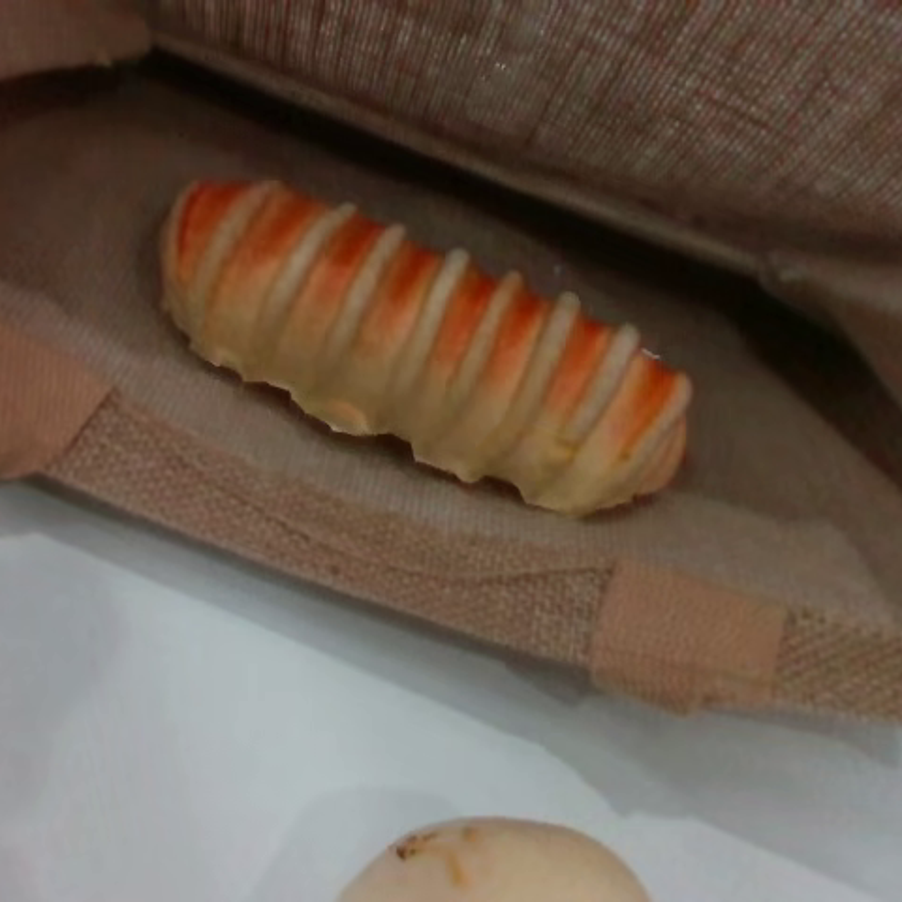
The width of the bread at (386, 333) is 5 cm.
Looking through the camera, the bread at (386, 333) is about 27 cm away.
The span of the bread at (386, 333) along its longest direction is 14 cm.
